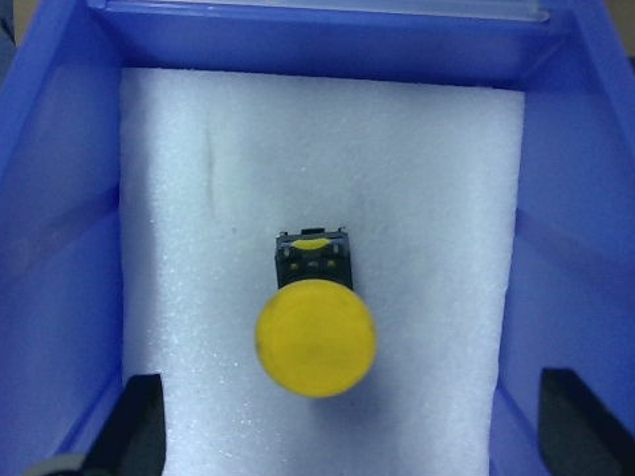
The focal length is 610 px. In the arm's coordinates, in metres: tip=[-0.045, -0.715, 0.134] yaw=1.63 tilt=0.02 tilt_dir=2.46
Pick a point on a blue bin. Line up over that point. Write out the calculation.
Blue bin: at (611, 291)
Going straight down, the gripper lands at: (338, 343)
Error right in the image ≈ 0.085 m
Error up in the image ≈ 0.015 m
Image right, in the arm's axes = (cos(yaw), sin(yaw)) = (cos(1.63), sin(1.63)) = (-0.059, 0.998)
Image up, in the arm's axes = (-sin(yaw), cos(yaw)) = (-0.998, -0.059)
Move = error right × image right + error up × image up = 0.085 × (-0.059, 0.998) + 0.015 × (-0.998, -0.059) = (-0.020, 0.084) m
Target = tip + move = (-0.045, -0.715) + (-0.020, 0.084) = (-0.065, -0.631) m
Length of the move = √((-0.020)² + 0.084²) = 0.086 m
Lined up before moving (within 0.02 m)? 0.086 ≥ 0.02, so no
